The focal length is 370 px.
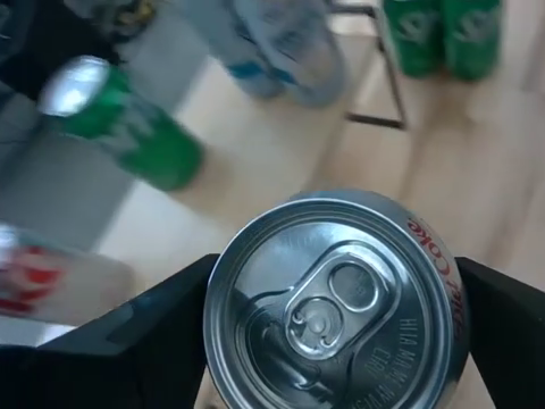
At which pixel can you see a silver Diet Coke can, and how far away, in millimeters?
[334, 300], 79 millimeters

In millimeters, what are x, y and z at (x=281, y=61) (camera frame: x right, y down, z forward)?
(7, -111, 287)

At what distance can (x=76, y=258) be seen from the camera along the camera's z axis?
30.7 centimetres

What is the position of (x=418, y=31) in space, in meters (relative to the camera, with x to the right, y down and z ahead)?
(0.163, -0.193, 0.397)

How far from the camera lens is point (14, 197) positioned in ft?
7.784

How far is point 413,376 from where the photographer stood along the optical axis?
7.3 cm

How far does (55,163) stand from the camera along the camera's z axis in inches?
92.07

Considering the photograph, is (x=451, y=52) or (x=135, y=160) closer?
(x=135, y=160)

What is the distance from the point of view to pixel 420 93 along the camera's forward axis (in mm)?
465

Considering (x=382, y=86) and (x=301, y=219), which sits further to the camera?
(x=382, y=86)

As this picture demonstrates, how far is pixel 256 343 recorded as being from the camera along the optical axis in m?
0.083

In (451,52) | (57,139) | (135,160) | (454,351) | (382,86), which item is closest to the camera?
(454,351)

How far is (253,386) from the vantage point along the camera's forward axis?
82mm

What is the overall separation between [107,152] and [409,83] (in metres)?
0.380

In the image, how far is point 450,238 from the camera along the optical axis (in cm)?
37.5

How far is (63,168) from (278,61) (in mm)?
2344

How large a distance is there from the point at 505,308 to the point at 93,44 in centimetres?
273.4

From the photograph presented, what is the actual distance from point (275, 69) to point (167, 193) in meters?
0.163
